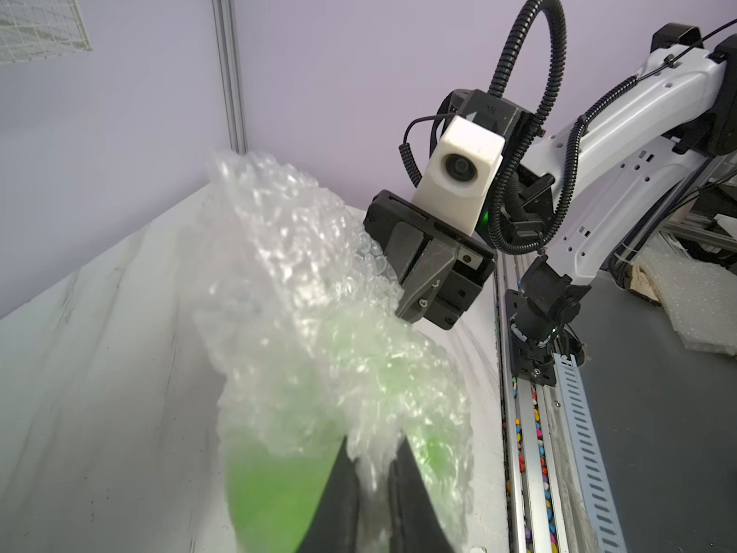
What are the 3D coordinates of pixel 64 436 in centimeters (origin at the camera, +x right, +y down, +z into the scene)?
(-33.7, 16.7, 35.9)

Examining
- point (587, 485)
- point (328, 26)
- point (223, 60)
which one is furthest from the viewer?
point (223, 60)

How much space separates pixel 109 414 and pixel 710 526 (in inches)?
29.96

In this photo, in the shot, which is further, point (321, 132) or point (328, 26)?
point (321, 132)

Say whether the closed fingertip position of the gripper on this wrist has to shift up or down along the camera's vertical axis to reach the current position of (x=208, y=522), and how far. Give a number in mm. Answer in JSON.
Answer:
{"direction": "down", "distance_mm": 184}

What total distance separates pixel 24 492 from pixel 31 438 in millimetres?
55

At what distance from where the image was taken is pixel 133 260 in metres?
0.561

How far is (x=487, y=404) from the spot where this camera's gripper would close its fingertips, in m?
0.429

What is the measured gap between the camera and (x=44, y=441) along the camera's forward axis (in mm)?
353

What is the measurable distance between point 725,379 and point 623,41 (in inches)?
24.31

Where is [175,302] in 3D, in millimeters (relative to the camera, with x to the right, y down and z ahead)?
(-308, 38, 510)

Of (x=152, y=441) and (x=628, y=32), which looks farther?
(x=628, y=32)

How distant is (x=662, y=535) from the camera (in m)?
0.371

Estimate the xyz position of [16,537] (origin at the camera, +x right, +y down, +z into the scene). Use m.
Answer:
(-0.321, 0.223, 0.298)

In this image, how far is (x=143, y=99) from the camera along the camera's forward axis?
1.840 feet

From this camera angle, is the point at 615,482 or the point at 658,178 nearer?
the point at 658,178

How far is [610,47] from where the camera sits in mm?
525

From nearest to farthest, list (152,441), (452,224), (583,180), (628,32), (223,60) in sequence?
(452,224), (583,180), (152,441), (628,32), (223,60)

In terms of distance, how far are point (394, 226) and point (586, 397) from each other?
1.587 feet

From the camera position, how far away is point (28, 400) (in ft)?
1.243

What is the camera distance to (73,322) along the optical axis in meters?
0.459

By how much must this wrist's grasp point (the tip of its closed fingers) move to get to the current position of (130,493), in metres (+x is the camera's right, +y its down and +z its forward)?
(-0.248, 0.160, 0.235)

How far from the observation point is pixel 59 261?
20.07 inches

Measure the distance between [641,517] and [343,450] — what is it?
52.2cm

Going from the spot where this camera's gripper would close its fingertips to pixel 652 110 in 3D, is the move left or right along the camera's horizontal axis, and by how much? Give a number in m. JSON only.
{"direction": "right", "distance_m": 0.271}

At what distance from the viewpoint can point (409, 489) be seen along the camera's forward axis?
2.75 inches

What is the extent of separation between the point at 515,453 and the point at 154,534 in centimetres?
42.2
